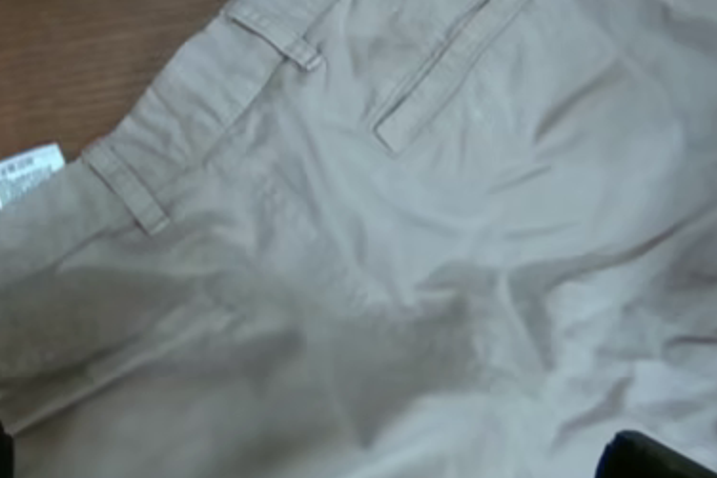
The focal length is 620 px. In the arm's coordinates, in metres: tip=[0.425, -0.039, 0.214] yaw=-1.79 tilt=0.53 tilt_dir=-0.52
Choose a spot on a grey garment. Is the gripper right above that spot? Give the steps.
Grey garment: pixel (445, 223)
Where the gripper would land: (231, 319)
Error right in the picture ≈ 0.114 m
Error up in the picture ≈ 0.051 m
Picture right, in the arm's axes = (cos(yaw), sin(yaw)) = (cos(-1.79), sin(-1.79)) = (-0.217, -0.976)
Picture up, in the arm's axes = (-sin(yaw), cos(yaw)) = (0.976, -0.217)
Move = error right * picture right + error up * picture up = 0.114 * (-0.217, -0.976) + 0.051 * (0.976, -0.217) = (0.025, -0.122) m
Goal = tip + move = (0.425, -0.039) + (0.025, -0.122) = (0.450, -0.161) m
Length of the move = sqrt(0.025^2 + (-0.122)^2) = 0.125 m
Lined up (within 0.02 m)? 0.125 >= 0.02, so no
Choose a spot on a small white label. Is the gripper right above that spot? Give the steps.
Small white label: pixel (16, 174)
Where the gripper would land: (231, 319)
Error right in the picture ≈ -0.105 m
Error up in the picture ≈ 0.071 m
Picture right, in the arm's axes = (cos(yaw), sin(yaw)) = (cos(-1.79), sin(-1.79)) = (-0.217, -0.976)
Picture up, in the arm's axes = (-sin(yaw), cos(yaw)) = (0.976, -0.217)
Move = error right * picture right + error up * picture up = -0.105 * (-0.217, -0.976) + 0.071 * (0.976, -0.217) = (0.092, 0.087) m
Goal = tip + move = (0.425, -0.039) + (0.092, 0.087) = (0.517, 0.048) m
Length of the move = sqrt(0.092^2 + 0.087^2) = 0.127 m
Lined up (within 0.02 m)? 0.127 >= 0.02, so no
